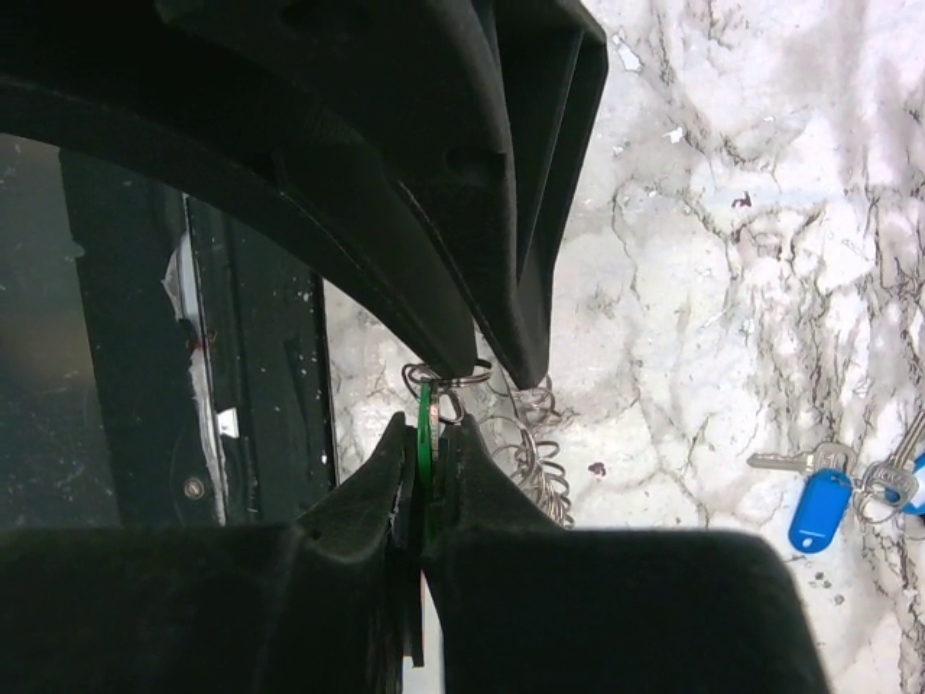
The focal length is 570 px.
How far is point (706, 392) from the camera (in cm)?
29.1
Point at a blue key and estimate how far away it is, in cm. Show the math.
Position in the image: (827, 492)
Opposite edges: (804, 551), (836, 470)
Size in the image = sqrt((836 - 804)^2 + (551 - 470)^2) = 87 px
Real size ≈ 4.8 cm
Distance = focal length * real size / size in the image = 570 * 4.8 / 87 = 31.4 cm
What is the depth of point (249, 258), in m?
0.289
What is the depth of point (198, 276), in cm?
29.0
